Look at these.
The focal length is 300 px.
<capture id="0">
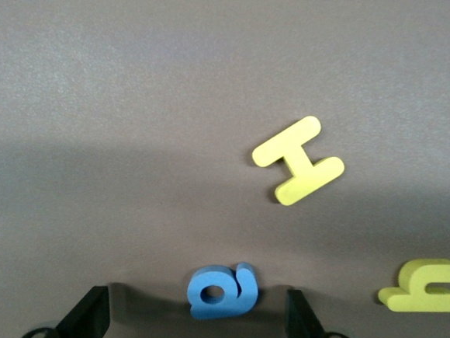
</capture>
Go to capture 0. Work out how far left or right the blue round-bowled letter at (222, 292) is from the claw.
right by 1.3 centimeters
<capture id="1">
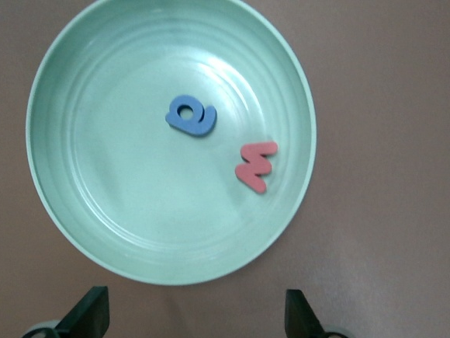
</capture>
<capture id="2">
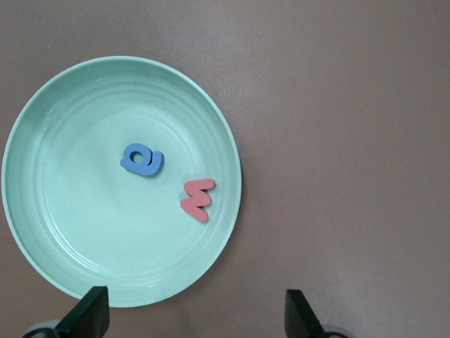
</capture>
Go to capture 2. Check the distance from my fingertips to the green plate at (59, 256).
15.6 centimeters
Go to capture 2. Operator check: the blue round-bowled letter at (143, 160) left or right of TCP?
left
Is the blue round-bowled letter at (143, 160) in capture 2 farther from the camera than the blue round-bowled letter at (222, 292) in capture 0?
yes
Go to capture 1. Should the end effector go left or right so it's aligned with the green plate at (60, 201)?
left
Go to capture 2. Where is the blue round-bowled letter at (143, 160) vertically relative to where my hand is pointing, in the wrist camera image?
up by 7.9 centimeters
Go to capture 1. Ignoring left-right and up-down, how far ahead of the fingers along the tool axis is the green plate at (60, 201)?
6.1 centimeters
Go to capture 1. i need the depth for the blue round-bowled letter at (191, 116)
21.2 centimeters
